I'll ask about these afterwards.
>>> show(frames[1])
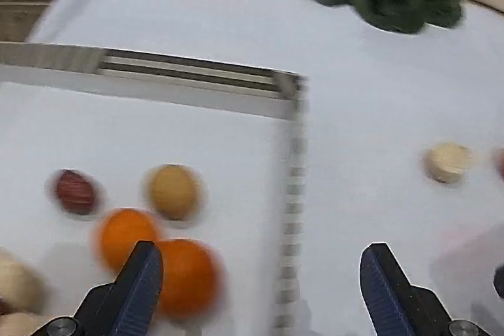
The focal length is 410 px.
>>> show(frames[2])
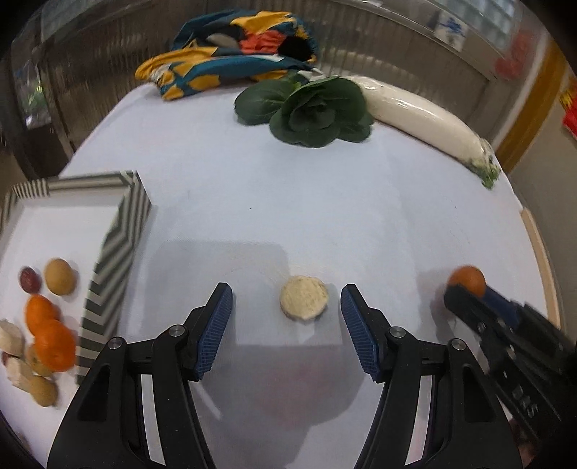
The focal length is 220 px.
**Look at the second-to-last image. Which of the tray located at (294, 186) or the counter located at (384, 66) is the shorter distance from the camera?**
Should be the tray.

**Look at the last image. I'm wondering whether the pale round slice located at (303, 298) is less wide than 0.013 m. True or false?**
false

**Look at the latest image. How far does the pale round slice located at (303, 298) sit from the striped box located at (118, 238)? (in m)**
My estimate is 0.116 m.

